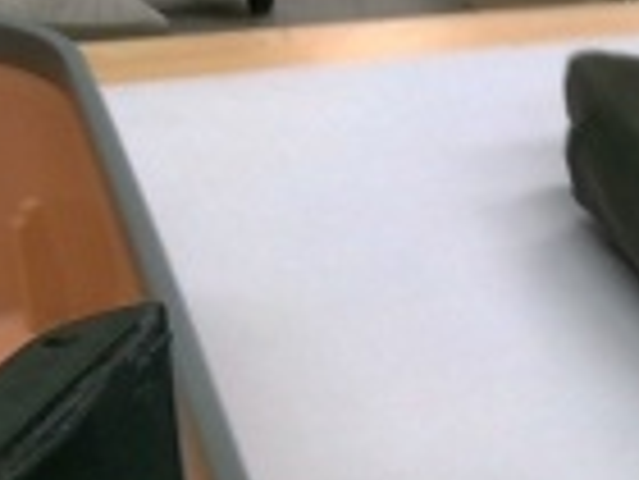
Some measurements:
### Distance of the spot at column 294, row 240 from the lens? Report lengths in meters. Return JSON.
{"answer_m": 0.35}

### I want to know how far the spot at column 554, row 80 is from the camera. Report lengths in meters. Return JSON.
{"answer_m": 0.46}

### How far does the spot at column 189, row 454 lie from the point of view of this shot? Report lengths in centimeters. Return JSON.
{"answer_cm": 14}

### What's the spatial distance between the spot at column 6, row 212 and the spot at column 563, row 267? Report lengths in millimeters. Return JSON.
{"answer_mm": 172}

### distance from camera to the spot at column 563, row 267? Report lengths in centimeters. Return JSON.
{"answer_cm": 33}

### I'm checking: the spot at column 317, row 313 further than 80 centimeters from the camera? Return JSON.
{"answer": false}

